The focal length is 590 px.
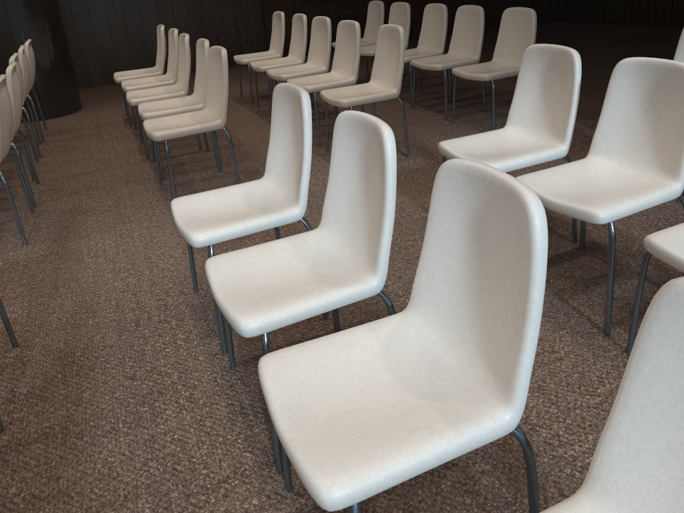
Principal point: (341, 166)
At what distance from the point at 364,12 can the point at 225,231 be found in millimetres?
7778

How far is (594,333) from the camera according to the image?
2.12 meters

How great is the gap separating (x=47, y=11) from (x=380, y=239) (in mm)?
5726

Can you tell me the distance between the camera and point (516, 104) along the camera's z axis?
116 inches

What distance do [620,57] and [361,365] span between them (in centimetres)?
681

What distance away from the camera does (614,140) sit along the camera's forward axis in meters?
2.41

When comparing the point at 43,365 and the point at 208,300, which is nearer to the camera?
the point at 43,365

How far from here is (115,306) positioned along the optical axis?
2551mm

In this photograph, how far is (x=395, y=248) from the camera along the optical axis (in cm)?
286

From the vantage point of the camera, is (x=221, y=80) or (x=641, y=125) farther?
(x=221, y=80)

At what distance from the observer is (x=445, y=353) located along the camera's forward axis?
1.36 meters

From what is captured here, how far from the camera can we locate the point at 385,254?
1660 millimetres

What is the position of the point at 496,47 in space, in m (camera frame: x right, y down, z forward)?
(1.26, -0.97, 4.78)

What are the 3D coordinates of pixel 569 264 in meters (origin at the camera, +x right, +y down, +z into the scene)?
(1.01, 0.43, 2.59)

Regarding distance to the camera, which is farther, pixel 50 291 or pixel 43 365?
pixel 50 291

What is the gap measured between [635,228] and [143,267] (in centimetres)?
241

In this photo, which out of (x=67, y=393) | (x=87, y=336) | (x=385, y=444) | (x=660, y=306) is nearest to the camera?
(x=660, y=306)

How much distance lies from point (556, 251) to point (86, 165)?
3.53m

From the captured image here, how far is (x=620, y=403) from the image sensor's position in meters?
0.92

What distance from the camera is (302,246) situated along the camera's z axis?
193cm

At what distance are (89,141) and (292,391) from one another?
459cm

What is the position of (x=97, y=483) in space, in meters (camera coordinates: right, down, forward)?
(-0.69, 0.90, 1.66)

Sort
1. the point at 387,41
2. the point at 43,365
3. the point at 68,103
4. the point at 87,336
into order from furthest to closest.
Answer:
the point at 68,103 > the point at 387,41 > the point at 87,336 > the point at 43,365
